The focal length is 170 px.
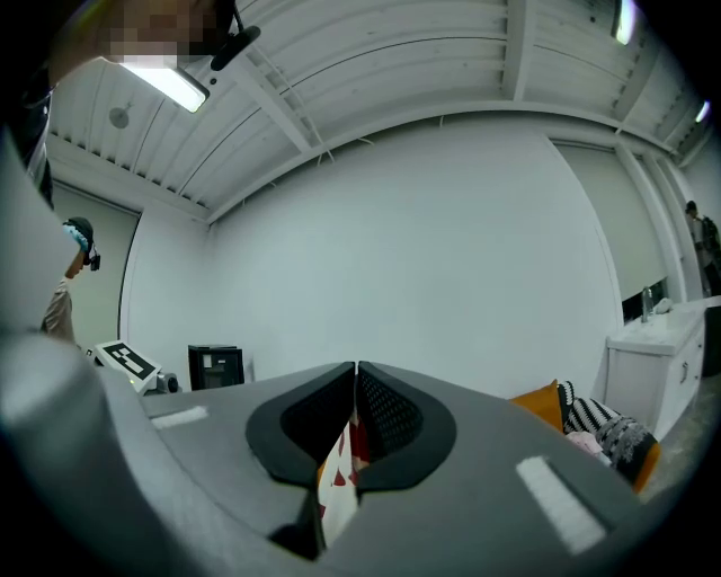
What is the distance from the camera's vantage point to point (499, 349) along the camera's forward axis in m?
0.715

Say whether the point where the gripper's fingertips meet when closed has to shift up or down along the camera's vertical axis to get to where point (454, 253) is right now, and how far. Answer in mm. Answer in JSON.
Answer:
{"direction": "up", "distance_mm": 237}

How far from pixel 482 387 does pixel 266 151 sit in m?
2.451

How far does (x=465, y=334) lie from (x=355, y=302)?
0.652 metres

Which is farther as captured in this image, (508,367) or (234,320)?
(234,320)

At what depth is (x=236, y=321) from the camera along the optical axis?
1.447m

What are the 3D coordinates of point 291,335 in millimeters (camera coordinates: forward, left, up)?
(1177, 515, -365)

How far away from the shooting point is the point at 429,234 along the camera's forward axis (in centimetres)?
94.4

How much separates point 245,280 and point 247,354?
27.81 inches

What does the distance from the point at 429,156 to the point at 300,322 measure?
1.530 m

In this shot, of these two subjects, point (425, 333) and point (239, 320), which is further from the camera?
point (239, 320)

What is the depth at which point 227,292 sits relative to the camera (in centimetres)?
157.6

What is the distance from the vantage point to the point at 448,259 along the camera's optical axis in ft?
2.904

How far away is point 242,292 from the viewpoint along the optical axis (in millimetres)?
1462

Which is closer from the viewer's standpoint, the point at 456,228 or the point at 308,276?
the point at 456,228

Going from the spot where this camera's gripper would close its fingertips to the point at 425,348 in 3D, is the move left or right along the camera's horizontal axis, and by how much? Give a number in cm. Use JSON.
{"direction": "right", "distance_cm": 35.4}

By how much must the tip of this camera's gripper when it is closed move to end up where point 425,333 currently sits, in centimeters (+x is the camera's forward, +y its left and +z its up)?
(76.8, -35.4, -20.4)

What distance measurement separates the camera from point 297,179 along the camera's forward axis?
56.41 inches

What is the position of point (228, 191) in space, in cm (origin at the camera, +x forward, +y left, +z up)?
(159.2, 160.8, 114.7)

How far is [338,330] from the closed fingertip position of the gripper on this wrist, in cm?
98.4

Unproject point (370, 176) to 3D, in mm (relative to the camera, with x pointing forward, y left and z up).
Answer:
(1151, -67, 822)

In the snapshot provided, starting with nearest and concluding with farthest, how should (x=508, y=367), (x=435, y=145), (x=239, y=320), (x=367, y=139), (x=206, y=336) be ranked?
(x=508, y=367)
(x=435, y=145)
(x=367, y=139)
(x=239, y=320)
(x=206, y=336)

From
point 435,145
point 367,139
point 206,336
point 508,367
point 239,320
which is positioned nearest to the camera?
point 508,367

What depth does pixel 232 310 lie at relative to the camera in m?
1.492

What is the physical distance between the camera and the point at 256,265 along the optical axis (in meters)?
1.441

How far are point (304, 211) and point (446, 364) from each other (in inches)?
58.54

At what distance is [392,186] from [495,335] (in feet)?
3.658
